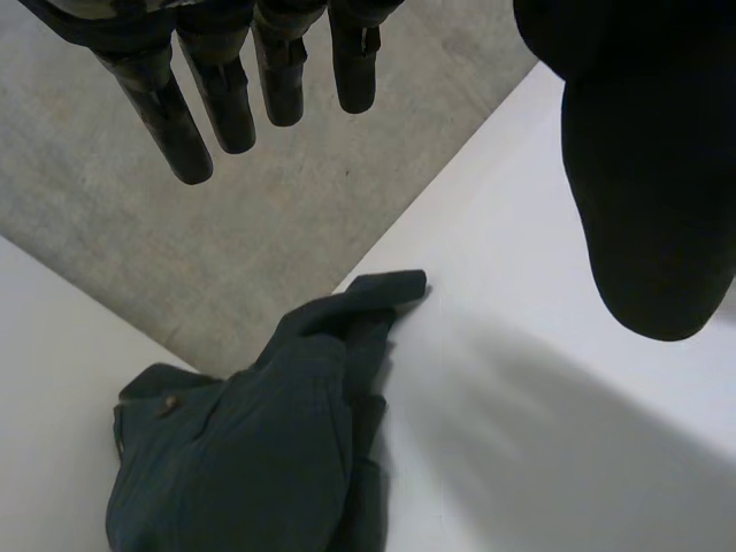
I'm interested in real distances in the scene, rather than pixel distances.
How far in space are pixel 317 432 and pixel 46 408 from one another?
28.6cm

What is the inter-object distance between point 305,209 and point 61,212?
314 millimetres

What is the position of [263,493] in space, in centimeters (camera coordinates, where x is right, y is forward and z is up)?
(-5.4, 23.2, -11.0)

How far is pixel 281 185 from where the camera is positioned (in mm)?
629

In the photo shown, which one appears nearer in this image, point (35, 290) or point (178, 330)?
point (35, 290)

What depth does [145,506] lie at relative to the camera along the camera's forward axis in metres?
0.25

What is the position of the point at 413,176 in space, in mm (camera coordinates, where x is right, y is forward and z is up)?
(65, 666, 152)

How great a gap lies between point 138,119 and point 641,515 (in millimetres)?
638

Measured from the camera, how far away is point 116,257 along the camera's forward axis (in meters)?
0.61

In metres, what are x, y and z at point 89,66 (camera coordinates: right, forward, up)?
(-0.342, 0.546, 0.261)

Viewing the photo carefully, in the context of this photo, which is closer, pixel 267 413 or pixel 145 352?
pixel 267 413

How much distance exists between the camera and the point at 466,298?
1.188 feet

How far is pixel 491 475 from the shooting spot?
22.9cm

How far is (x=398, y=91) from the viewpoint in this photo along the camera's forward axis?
2.073 ft

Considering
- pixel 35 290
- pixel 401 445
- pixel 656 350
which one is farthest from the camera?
pixel 35 290

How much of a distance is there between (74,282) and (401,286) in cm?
46.9

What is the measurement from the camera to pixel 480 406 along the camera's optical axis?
0.881ft

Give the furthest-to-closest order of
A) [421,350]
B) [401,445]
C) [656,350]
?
[421,350]
[401,445]
[656,350]

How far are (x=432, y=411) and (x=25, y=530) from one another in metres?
0.27

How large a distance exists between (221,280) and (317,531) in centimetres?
46.8

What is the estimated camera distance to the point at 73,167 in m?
0.57

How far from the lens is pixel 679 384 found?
189 mm
